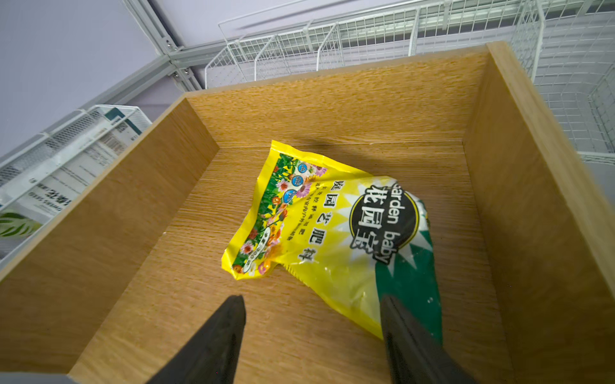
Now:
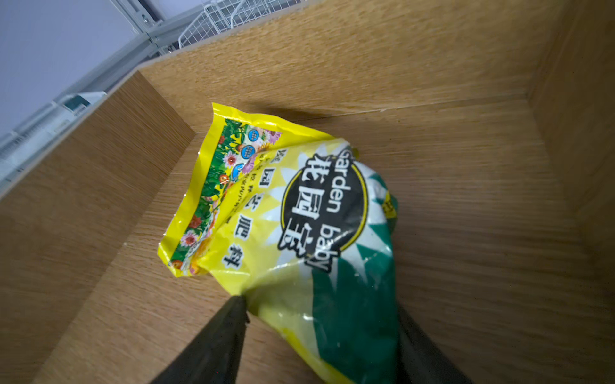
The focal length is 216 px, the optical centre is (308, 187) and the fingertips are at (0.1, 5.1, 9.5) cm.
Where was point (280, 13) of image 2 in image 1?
[306, 75]
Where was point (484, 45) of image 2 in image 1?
[435, 111]
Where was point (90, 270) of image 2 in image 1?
[139, 251]
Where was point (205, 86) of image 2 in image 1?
[239, 114]
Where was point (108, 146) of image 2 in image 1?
[160, 154]
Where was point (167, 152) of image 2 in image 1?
[198, 162]
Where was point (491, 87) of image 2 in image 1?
[441, 136]
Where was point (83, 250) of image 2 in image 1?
[137, 234]
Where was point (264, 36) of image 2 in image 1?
[292, 88]
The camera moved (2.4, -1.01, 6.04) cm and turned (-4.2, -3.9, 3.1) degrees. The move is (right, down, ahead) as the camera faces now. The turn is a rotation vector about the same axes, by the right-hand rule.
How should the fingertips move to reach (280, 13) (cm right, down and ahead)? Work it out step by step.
Same point in image 1: (306, 75)
Lens distortion: small
Corrected for the turn = (306, 75) rotated by (4.2, 3.9, -3.1) degrees = (314, 54)
Parallax in y = 54 − 13 = 41 px
Pixels from centre = 54 − 187 = -133 px
Depth = (focal length × move down − pixels from centre × move ahead) / parallax = (216 × (-1.01) − (-133) × 6.04) / 41 = (-218.16 − (-803.32)) / 41 = 585.16 / 41 = 14.3 cm
Right of the camera ≈ -1.9 cm
Down from the camera ≈ -10.8 cm
Offset = (right, down, depth) − fingertips = (-1.9, -10.8, 14.3) − (0.1, 5.1, 9.5) = (-2.0, -15.9, 4.8) cm
If I closed now, would that point be between the fingertips? no
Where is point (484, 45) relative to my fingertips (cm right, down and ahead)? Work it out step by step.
Same point in image 1: (435, 111)
Lens distortion: small
Corrected for the turn = (435, 111) rotated by (4.2, 3.9, -3.1) degrees = (455, 81)
Parallax in y = 81 − 45 = 36 px
Pixels from centre = 81 − 187 = -106 px
Depth = (focal length × move down − pixels from centre × move ahead) / parallax = (216 × (-1.01) − (-106) × 6.04) / 36 = (-218.16 − (-640.24)) / 36 = 422.08 / 36 = 11.7 cm
Right of the camera ≈ 9.6 cm
Down from the camera ≈ -7.2 cm
Offset = (right, down, depth) − fingertips = (9.6, -7.2, 11.7) − (0.1, 5.1, 9.5) = (9.5, -12.3, 2.2) cm
If I closed now, would that point be between the fingertips? no
